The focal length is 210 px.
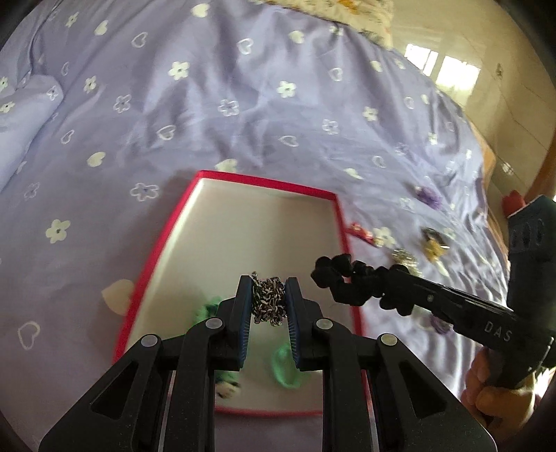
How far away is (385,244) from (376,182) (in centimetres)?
17.1

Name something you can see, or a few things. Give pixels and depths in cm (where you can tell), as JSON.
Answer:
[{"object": "shallow red-rimmed box", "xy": [339, 224], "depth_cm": 27.9}, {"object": "bunched silver chain", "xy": [268, 300]}]

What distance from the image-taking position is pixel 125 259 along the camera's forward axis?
7.76 inches

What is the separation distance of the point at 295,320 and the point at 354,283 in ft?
0.254

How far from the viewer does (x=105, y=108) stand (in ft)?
0.999

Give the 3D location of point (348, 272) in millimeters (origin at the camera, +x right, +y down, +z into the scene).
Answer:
(60, 33, 151)

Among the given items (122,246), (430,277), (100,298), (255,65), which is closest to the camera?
(100,298)

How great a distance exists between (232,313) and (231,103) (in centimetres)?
43.3

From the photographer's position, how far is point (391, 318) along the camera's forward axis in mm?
212

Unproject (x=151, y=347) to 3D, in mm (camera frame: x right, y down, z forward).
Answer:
(-43, 44, 62)

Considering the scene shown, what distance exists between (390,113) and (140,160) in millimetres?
609

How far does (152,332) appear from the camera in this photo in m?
0.160

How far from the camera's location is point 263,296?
115 mm

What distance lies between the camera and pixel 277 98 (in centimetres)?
41.5

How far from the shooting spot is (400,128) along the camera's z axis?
18.83 inches

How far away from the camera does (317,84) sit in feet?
1.392

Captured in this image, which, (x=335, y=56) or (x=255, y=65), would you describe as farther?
(x=335, y=56)

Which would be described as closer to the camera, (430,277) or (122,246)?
(122,246)
